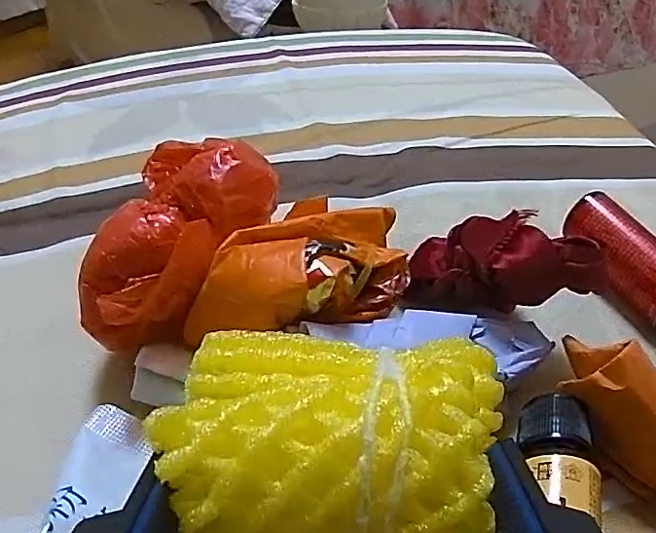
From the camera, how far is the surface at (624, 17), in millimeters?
843 millimeters
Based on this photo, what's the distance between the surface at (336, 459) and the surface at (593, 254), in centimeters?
9.8 centimeters
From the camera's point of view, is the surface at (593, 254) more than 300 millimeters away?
No
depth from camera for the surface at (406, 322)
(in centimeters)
15.2 centimeters
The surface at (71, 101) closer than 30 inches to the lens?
Yes
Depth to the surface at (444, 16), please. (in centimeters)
64.8 centimeters
